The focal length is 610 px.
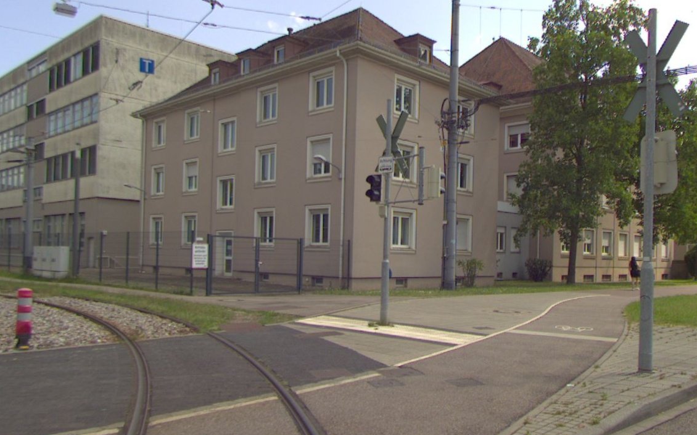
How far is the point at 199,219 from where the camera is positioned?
35.0 meters

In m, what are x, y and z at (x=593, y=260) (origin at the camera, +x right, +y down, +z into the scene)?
(18.42, 3.11, 45.16)

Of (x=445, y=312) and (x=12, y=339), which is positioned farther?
(x=445, y=312)

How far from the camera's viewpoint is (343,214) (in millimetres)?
26214

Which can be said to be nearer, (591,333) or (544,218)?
(591,333)

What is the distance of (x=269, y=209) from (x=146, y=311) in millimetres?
15511

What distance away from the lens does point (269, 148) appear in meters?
30.7

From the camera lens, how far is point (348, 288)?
24512 millimetres

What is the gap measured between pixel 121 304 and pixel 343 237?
11.5 metres

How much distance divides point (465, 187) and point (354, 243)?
8.88 meters

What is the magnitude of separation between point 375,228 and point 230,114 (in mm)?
11447

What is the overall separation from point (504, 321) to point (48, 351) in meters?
8.72

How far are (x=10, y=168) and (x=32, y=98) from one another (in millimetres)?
8058

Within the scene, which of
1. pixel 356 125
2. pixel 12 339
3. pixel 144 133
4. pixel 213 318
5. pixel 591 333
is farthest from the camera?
pixel 144 133

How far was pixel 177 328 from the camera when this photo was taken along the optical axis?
464 inches

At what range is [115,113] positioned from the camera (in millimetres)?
46803

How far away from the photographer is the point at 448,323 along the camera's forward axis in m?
12.5

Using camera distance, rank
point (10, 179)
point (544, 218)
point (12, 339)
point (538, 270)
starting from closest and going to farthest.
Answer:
point (12, 339)
point (544, 218)
point (538, 270)
point (10, 179)

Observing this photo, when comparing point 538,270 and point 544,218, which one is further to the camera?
point 538,270

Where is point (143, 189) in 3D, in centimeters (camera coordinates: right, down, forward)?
(-1309, -170, 4004)

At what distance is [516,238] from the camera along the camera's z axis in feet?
112

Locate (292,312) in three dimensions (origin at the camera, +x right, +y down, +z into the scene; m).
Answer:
(-1.28, 2.11, 14.09)

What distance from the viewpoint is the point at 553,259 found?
4106cm
